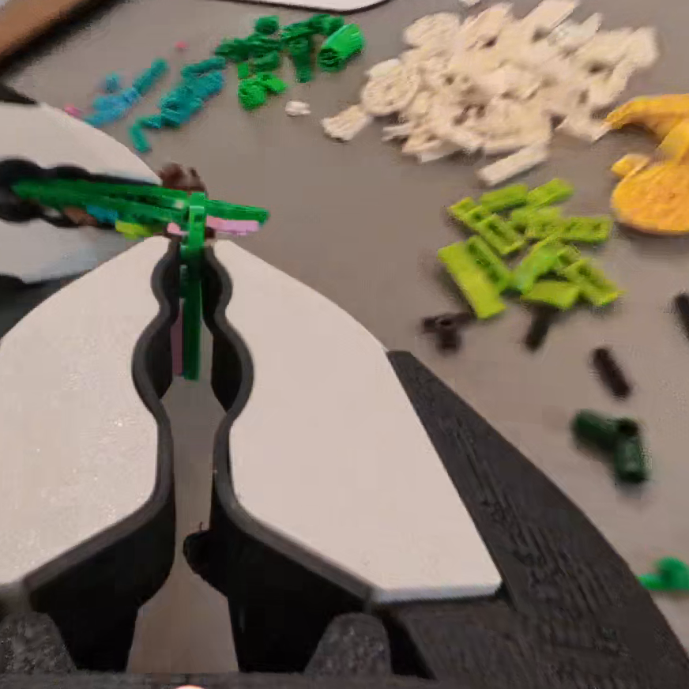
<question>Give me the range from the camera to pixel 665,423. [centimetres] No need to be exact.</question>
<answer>20</answer>
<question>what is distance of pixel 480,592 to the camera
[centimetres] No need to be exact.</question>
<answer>7</answer>
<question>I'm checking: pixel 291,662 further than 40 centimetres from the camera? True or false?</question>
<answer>False</answer>
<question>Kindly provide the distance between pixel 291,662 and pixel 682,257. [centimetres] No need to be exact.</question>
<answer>17</answer>
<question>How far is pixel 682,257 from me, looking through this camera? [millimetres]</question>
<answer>231</answer>
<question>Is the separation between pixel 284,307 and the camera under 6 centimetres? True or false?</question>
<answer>False</answer>
